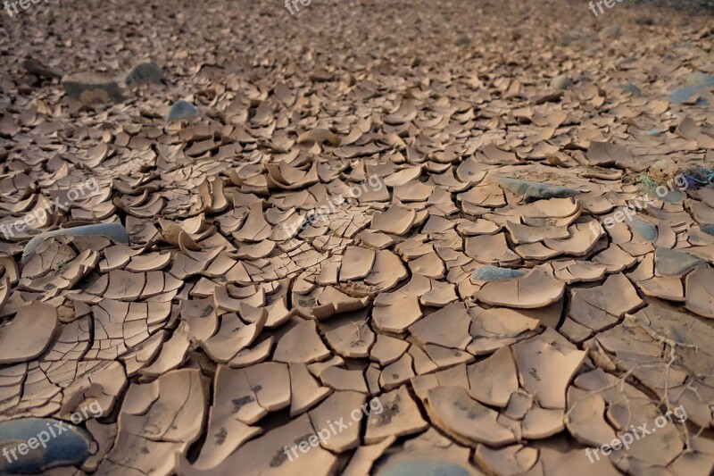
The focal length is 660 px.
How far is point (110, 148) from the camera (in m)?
1.61
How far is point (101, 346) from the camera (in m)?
0.96
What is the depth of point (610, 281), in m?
0.99
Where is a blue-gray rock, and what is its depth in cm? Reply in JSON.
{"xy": [81, 231], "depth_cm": 115.7}
